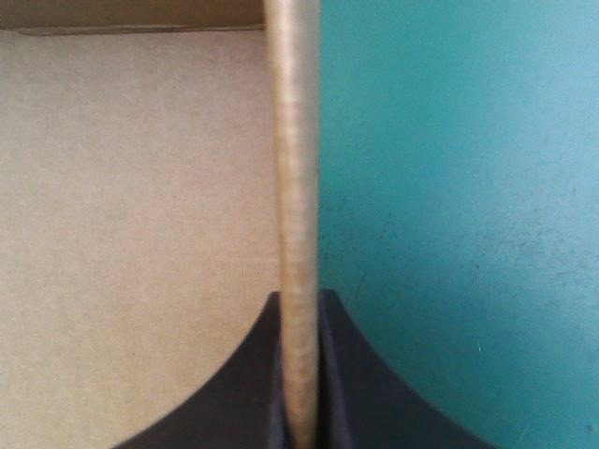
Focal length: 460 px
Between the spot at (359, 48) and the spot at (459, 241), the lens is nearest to the spot at (459, 241).
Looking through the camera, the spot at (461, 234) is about 35.2 centimeters away.
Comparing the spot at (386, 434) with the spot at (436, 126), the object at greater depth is the spot at (436, 126).
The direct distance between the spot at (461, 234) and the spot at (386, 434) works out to 31.1 centimeters.
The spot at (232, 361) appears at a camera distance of 8.4 centimeters.
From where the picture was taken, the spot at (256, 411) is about 6.8 centimeters away.
